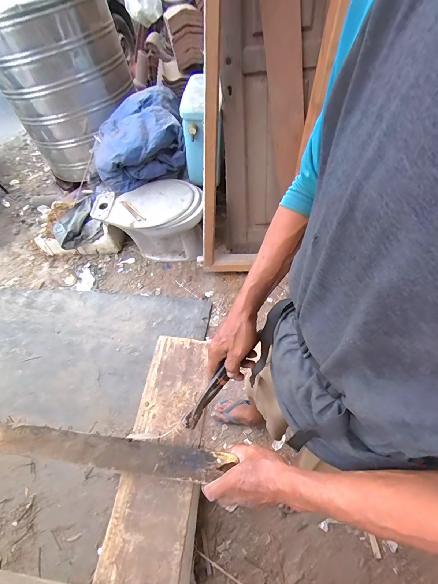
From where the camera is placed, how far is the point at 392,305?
0.205 metres

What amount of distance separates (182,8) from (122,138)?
3.904ft

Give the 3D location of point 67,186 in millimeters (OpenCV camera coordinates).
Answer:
(-1207, -828, 2323)

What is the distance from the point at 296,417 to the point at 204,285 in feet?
4.241

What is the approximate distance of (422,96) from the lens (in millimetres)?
166

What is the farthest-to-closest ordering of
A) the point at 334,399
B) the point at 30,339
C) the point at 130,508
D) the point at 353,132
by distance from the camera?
1. the point at 30,339
2. the point at 130,508
3. the point at 334,399
4. the point at 353,132

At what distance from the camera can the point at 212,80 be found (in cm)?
115.3

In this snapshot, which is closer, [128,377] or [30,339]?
[128,377]

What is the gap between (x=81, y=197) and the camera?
78.58 inches

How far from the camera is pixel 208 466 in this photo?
0.451 meters

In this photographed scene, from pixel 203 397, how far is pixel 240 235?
135.5cm

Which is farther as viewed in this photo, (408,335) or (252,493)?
(252,493)

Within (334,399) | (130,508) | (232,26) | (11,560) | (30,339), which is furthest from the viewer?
(30,339)

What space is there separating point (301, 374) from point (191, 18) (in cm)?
250.2

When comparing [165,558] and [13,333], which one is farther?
[13,333]

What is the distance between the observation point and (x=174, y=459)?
462 mm

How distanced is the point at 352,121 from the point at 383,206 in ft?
0.308

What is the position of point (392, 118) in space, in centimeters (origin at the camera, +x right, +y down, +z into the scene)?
(11.1, -11.0, 18.9)

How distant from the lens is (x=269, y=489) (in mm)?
389

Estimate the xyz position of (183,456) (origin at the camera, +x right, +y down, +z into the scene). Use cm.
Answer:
(-5.9, 27.7, 46.3)

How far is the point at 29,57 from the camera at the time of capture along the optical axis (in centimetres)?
164.4

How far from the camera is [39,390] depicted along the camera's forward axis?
1332 mm

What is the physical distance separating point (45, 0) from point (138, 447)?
246.3 cm
